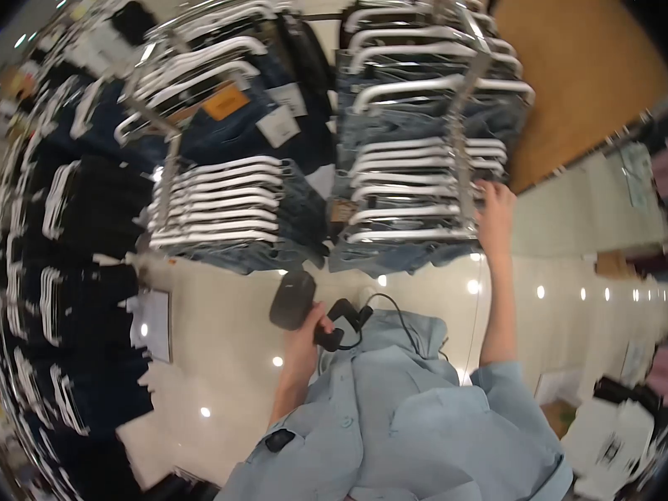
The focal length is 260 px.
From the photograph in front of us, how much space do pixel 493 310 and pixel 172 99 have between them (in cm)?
79.6

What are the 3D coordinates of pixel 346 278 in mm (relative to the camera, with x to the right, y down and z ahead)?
(79, 174, 1621)

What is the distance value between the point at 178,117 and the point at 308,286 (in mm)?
458

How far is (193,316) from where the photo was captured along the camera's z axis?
67.07 inches

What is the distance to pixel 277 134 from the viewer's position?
0.594 metres

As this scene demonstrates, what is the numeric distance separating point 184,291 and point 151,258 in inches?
20.56

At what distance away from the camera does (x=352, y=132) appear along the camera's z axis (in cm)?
43.9

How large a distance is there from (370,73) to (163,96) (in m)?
0.404

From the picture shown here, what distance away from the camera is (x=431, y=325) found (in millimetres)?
514

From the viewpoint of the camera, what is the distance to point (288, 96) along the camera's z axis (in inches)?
21.43

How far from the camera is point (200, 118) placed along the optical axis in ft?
1.515

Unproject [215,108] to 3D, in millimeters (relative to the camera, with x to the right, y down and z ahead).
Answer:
(-252, -310, 453)

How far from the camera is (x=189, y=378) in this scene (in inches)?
64.90

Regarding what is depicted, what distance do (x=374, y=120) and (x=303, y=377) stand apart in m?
0.460

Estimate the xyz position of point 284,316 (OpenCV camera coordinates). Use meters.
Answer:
(-0.078, 0.104, 0.395)

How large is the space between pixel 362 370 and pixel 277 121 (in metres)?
0.556

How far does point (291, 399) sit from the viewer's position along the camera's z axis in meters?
0.380

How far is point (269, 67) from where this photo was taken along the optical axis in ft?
1.439
